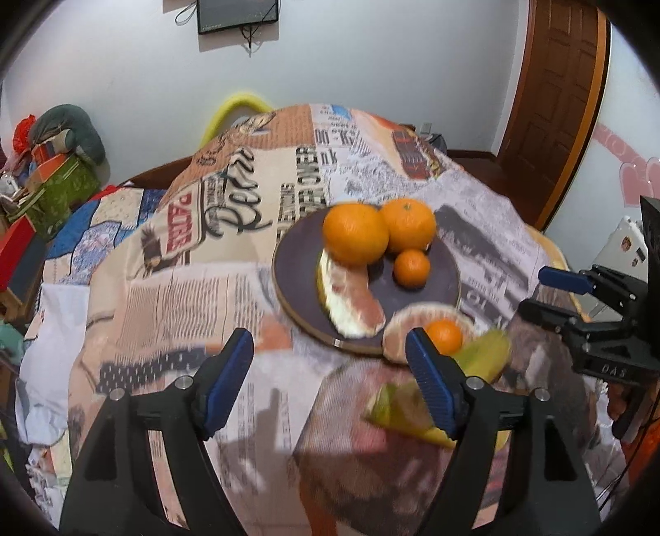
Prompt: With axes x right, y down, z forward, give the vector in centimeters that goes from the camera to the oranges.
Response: (2.2, -2.3, 21.7)

